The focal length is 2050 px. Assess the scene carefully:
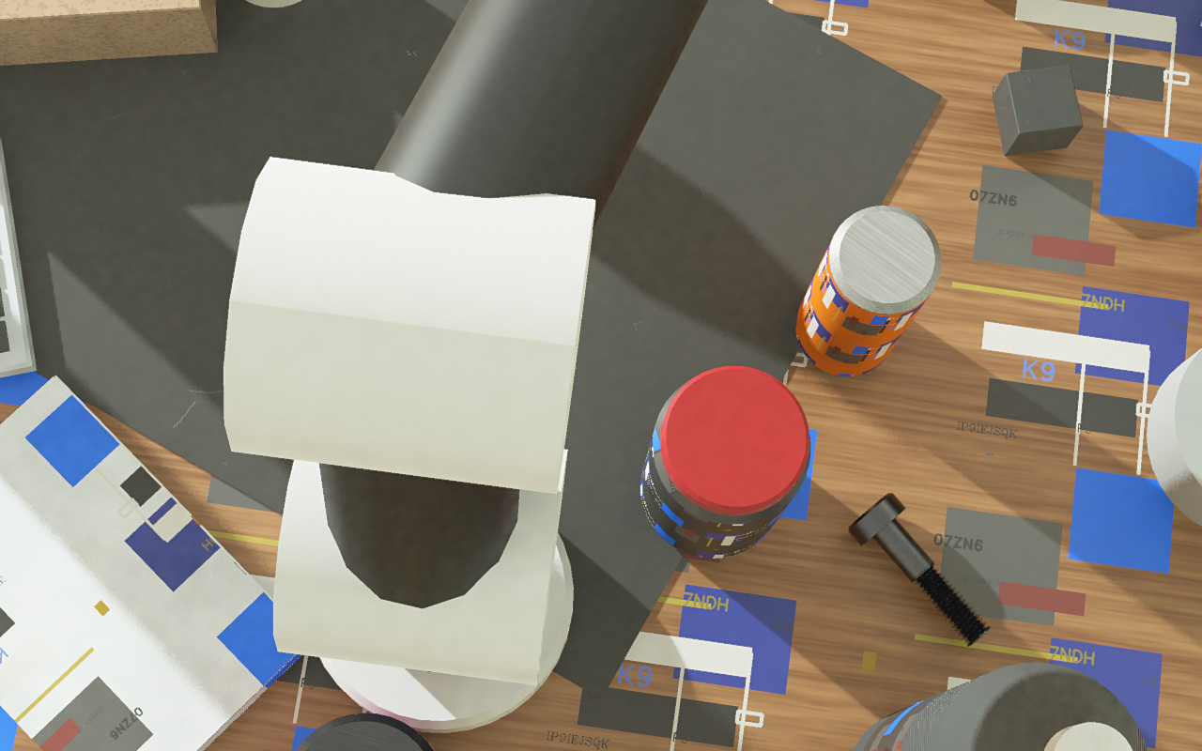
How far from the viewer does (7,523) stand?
3.378 feet

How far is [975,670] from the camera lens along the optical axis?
3.436 ft

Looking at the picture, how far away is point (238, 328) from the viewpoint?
2.117 feet

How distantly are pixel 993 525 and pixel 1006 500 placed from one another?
15mm

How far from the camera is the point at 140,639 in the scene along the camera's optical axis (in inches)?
40.09

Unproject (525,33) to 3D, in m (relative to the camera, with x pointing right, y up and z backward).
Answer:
(-0.026, 0.117, -0.698)

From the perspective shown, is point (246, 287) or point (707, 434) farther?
point (707, 434)

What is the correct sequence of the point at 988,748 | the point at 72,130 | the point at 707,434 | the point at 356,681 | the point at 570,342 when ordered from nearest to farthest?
1. the point at 570,342
2. the point at 988,748
3. the point at 707,434
4. the point at 356,681
5. the point at 72,130

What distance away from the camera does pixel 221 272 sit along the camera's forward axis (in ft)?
3.548

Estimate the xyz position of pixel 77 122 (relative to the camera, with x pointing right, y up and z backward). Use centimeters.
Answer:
(-28.1, 13.6, -109.8)

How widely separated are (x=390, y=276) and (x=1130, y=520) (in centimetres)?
55.4

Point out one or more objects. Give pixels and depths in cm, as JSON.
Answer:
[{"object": "jar", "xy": [724, 461], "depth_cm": 93.1}, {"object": "can", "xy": [868, 290], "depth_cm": 95.1}]

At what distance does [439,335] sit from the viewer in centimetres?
64.4

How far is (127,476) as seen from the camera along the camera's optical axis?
1.037 meters

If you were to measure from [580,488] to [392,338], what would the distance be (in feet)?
1.397

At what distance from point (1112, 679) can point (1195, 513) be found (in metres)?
0.096

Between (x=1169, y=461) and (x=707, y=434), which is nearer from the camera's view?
(x=707, y=434)

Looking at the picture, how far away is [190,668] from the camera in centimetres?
101.6
